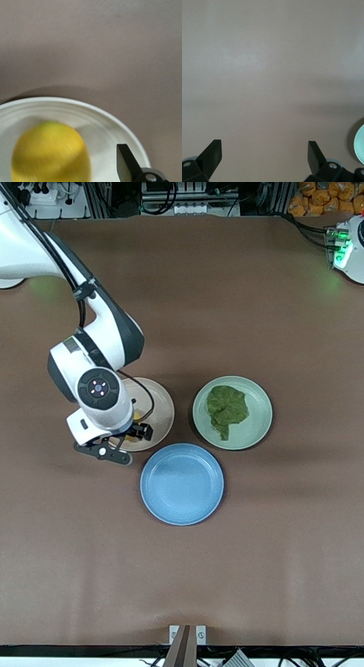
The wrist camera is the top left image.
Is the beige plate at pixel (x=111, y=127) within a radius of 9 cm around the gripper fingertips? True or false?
True.
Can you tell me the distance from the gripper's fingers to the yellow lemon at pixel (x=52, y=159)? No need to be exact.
Roughly 1 cm.
